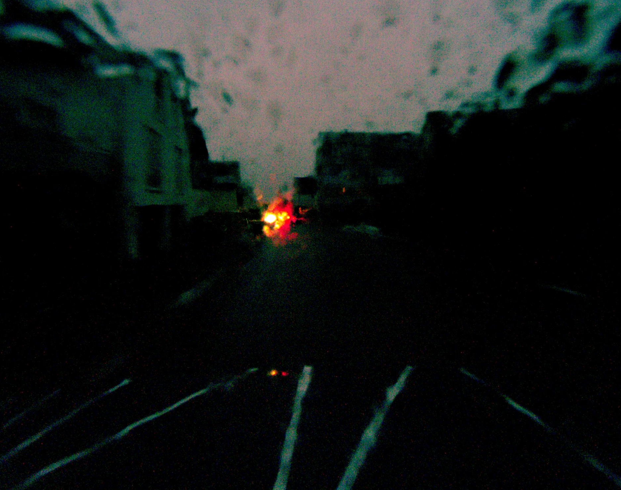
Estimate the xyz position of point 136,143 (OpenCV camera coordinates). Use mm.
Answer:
(-5579, -3223, 9320)

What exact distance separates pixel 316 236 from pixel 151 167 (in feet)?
41.0

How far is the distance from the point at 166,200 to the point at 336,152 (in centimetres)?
3419

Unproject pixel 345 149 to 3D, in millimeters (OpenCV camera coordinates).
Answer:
(5103, -14012, 43067)

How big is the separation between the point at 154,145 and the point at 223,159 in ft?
139

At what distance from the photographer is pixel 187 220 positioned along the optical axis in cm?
1671

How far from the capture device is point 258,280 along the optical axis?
26.1 feet

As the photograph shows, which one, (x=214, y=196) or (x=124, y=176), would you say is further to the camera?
(x=214, y=196)

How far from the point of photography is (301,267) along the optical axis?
961 cm

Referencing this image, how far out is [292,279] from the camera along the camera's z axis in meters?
7.89

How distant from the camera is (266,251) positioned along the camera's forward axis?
13820 millimetres

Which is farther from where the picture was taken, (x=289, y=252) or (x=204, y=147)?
(x=204, y=147)

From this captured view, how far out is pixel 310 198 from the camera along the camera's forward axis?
70.4 metres

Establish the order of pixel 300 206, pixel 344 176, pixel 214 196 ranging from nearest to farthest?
pixel 344 176, pixel 214 196, pixel 300 206

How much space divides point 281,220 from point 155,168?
144 feet

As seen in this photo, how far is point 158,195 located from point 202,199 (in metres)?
13.7

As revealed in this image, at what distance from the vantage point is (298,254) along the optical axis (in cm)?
1236

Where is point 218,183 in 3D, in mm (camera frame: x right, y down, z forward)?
(-14447, -9604, 46325)

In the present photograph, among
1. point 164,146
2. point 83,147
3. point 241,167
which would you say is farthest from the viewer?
point 241,167

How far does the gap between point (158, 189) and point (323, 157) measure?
3343 cm

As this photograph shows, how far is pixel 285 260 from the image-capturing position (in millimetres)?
11020

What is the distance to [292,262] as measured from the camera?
1050cm

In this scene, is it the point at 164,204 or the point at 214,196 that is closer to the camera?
the point at 164,204
